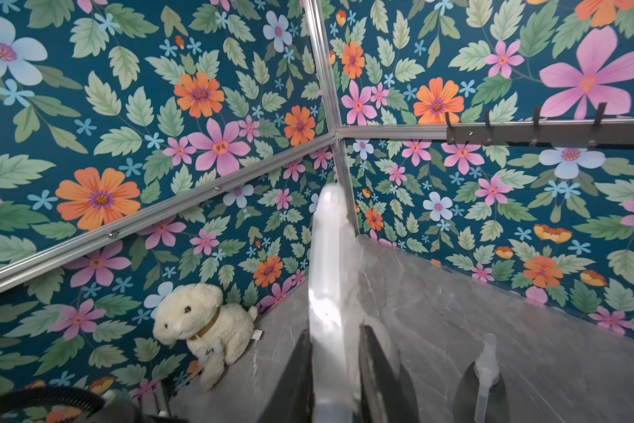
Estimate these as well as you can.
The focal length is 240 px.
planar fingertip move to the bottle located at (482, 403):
right by 19.6 cm and down by 26.5 cm
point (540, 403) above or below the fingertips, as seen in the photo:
below
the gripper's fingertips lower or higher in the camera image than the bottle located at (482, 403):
higher
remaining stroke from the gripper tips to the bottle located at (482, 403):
10.9 cm
